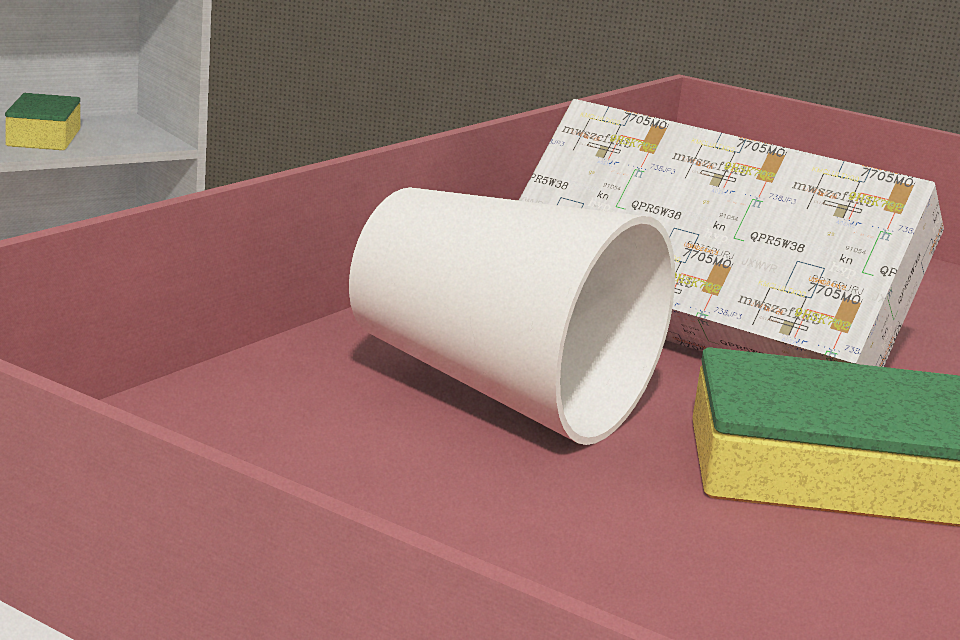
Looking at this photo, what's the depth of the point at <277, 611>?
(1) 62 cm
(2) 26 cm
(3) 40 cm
(3) 40 cm
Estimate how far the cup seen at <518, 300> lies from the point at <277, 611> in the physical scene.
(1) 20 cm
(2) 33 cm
(1) 20 cm
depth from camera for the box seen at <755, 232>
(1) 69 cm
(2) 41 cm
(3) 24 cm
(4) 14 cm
(1) 69 cm
